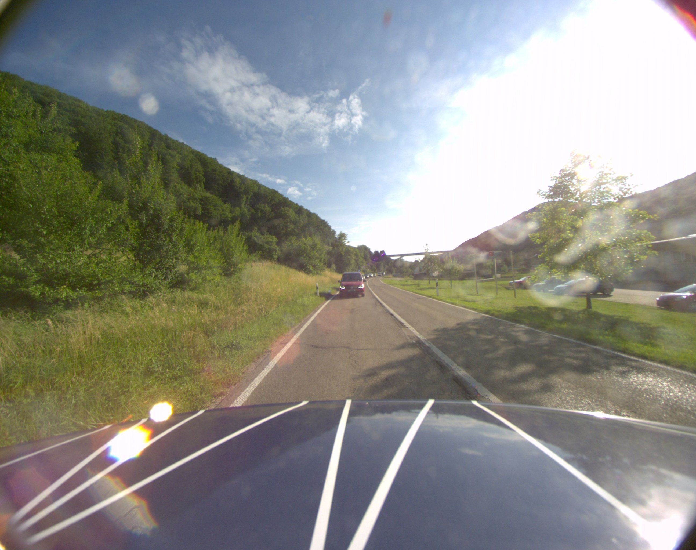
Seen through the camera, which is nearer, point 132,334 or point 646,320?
point 132,334

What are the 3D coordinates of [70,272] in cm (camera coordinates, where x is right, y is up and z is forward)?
(-670, 12, 587)

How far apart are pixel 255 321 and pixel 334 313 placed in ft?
11.2

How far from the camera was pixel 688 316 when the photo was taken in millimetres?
11999

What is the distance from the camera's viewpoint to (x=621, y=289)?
25760mm

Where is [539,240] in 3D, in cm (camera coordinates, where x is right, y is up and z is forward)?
(1026, 203, 1321)

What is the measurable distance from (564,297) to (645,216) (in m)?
13.2

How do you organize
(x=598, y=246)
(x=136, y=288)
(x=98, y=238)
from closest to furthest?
(x=98, y=238), (x=136, y=288), (x=598, y=246)

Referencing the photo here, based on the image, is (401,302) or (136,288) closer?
(136,288)

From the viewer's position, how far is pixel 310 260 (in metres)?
34.6

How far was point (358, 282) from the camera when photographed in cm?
1753

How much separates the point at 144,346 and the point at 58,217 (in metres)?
4.43

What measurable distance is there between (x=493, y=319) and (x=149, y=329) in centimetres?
947

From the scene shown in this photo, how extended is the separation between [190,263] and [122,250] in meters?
2.87

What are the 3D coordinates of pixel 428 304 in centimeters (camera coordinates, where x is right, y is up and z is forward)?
(406, -138, 1249)

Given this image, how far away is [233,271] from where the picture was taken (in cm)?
1551

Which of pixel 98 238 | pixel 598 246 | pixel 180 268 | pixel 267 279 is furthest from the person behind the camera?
pixel 267 279

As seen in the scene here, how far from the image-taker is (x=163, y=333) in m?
5.13

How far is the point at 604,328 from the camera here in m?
7.58

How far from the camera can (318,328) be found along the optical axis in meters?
7.83

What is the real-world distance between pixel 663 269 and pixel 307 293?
141ft

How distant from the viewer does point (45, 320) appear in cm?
554
